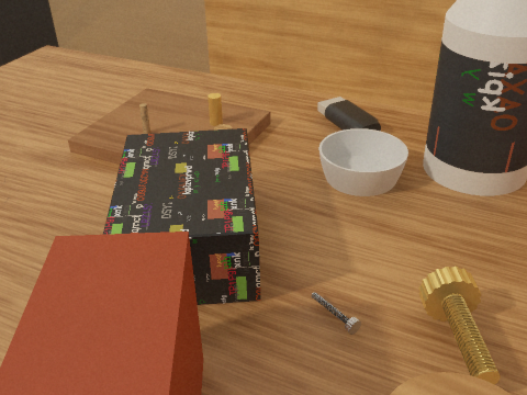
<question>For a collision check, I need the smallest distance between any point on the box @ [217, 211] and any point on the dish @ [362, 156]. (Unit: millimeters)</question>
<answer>roughly 42 mm</answer>
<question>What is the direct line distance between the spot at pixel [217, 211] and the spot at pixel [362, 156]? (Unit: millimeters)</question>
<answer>roughly 142 mm</answer>
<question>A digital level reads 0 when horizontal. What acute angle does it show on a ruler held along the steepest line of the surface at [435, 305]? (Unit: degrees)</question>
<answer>roughly 90°</answer>
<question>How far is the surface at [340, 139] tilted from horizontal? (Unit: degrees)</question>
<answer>roughly 79°</answer>
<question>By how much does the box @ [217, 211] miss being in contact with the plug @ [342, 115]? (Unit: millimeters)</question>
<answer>roughly 87 mm</answer>
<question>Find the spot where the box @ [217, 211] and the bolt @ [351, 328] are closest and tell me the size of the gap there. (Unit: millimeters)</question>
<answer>roughly 23 mm</answer>
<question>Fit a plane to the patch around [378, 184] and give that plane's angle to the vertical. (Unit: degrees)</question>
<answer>roughly 15°</answer>
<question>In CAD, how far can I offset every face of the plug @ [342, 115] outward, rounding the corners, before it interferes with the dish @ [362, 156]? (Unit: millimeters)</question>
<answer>roughly 17 mm</answer>
